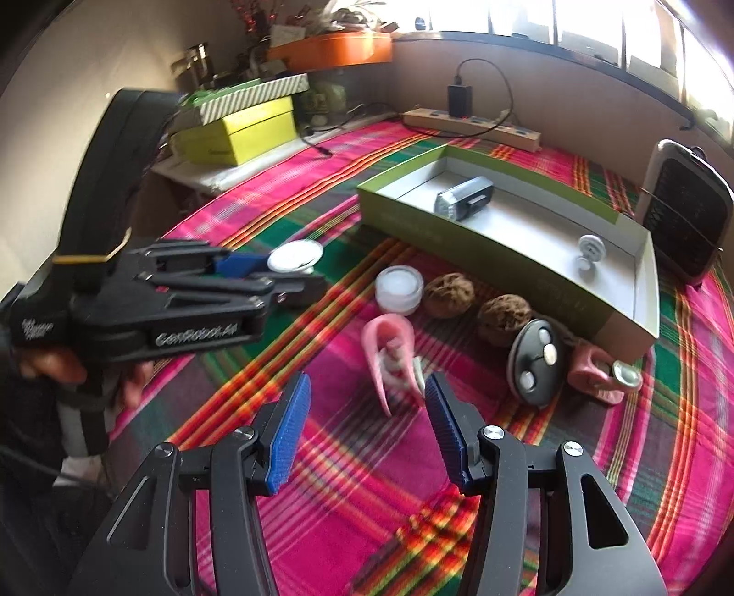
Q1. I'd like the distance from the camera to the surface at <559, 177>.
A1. 291 mm.

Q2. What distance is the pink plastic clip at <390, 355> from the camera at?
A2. 134 mm.

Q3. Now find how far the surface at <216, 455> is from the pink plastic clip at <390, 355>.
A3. 91 mm.

